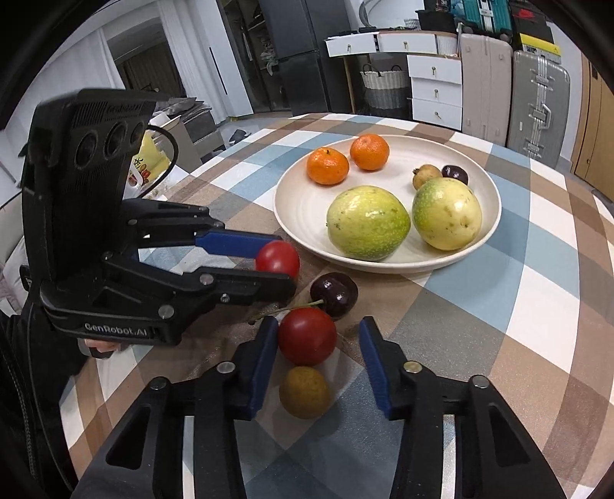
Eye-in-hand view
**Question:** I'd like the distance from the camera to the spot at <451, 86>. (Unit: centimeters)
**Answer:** Close to 98.8 centimeters.

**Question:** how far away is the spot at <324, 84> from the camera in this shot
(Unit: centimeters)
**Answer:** Roughly 157.0 centimeters from the viewpoint.

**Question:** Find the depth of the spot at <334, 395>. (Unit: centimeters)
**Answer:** Its depth is about 12.1 centimeters.

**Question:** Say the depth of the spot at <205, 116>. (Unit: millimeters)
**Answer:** The spot at <205, 116> sits about 1454 millimeters away.

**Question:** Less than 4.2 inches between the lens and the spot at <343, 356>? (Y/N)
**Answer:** N

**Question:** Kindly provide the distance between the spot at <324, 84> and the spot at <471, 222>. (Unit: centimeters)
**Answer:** ~209.2 centimeters

